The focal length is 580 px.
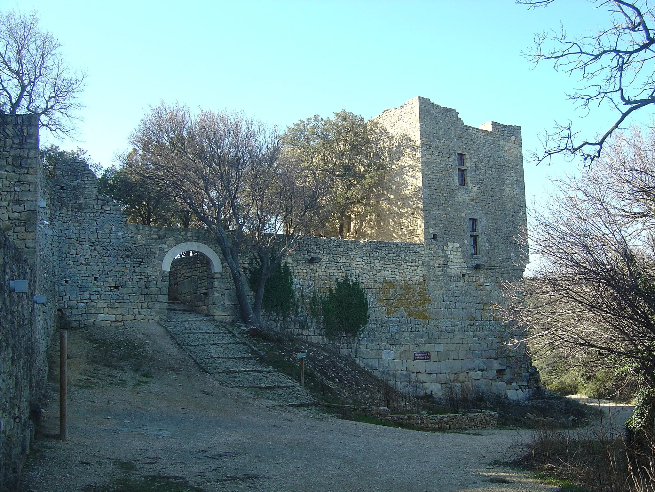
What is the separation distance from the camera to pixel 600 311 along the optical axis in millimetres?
8156

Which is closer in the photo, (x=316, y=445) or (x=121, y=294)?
(x=316, y=445)

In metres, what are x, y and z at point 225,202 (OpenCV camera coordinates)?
(-2.93, -1.24, 16.61)

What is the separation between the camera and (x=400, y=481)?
7.60 m

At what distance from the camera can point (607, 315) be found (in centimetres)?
828

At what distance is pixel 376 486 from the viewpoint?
24.0ft

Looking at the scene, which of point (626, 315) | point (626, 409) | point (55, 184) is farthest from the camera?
point (626, 409)

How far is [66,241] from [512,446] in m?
11.8

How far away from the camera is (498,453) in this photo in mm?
9875

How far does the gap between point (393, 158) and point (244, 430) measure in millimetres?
14693

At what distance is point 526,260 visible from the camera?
22.8 metres

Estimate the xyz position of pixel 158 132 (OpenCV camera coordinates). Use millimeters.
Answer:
(-4922, -3308, 16781)

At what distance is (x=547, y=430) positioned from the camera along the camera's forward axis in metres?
10.4

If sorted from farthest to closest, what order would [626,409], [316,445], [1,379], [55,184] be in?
[626,409] → [55,184] → [316,445] → [1,379]

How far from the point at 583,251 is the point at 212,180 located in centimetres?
1061

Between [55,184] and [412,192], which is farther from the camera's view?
[412,192]

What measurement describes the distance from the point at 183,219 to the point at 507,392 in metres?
13.8

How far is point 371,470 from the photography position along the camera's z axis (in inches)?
317

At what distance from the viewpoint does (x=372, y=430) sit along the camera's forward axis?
11.3 metres

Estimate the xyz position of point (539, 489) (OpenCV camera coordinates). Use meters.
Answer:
(2.76, 3.16, 7.48)

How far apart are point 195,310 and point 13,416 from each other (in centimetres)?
1191

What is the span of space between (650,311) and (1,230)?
307 inches
